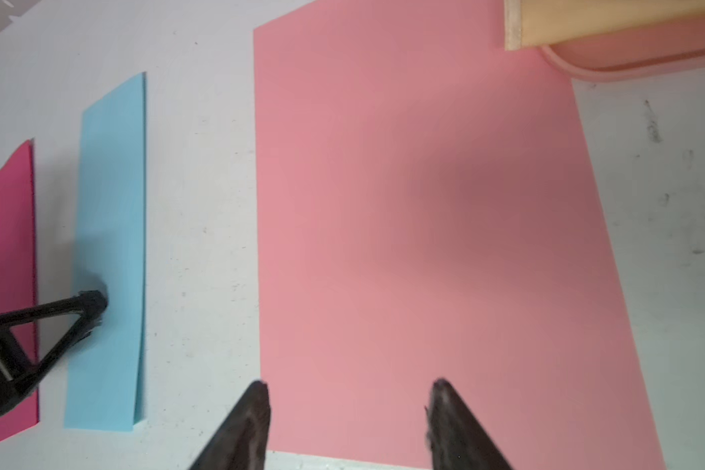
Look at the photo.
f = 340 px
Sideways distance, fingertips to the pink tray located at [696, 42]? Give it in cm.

About 16.0 centimeters right, I think.

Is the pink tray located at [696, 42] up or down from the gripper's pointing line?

Move the gripper up.

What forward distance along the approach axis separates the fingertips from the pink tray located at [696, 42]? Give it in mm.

Roughly 114 millimeters ahead of the tips.

